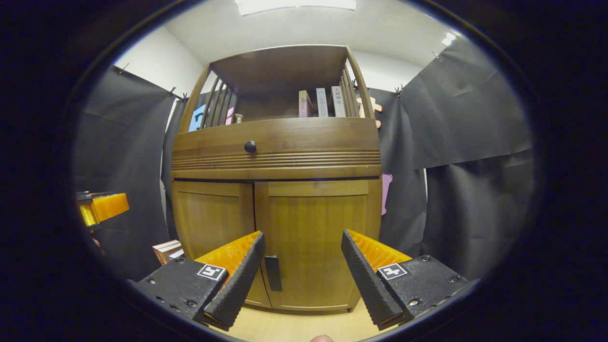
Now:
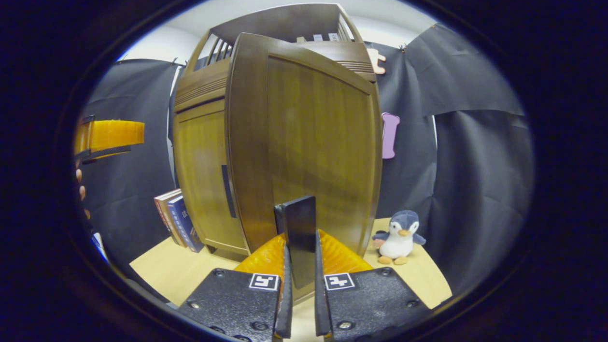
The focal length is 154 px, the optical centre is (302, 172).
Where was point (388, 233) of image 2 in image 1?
hidden
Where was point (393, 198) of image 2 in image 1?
hidden
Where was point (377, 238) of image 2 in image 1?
hidden
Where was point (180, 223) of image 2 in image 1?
hidden
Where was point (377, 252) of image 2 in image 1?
hidden
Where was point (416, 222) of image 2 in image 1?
hidden
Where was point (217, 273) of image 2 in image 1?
on the gripper
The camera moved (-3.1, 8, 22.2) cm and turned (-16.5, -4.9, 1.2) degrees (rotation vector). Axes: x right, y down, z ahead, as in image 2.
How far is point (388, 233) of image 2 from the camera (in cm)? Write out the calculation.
In image 1: hidden, so can't triangulate
Depth by eye: about 41.3 cm
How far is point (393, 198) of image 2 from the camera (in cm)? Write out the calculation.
In image 1: hidden, so can't triangulate
Depth by eye: about 87.4 cm
